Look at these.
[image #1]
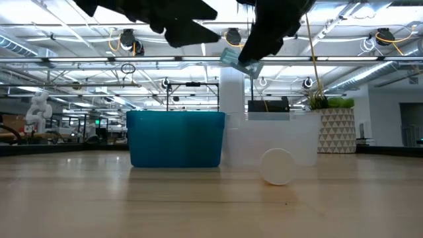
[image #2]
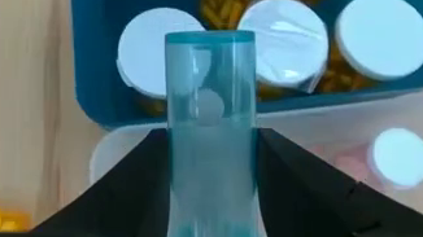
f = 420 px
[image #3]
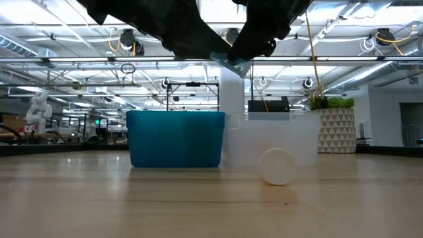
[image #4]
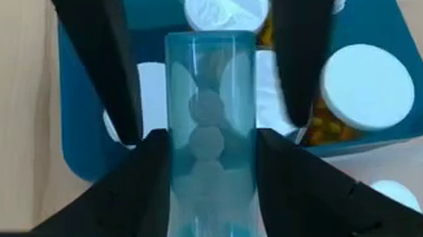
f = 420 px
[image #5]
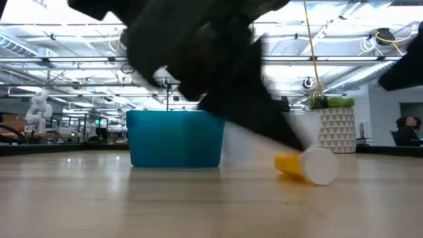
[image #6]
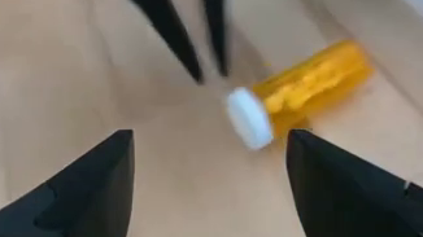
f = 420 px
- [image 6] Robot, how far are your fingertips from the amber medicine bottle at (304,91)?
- From the end effector fingertips to the amber medicine bottle at (304,91) it is 3.5 inches.
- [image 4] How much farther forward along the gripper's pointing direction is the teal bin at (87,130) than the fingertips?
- The teal bin at (87,130) lies ahead of the gripper tips, along the gripper axis, by 3.4 inches.
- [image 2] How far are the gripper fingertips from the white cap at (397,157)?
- Distance from the fingertips to the white cap at (397,157): 4.9 inches.
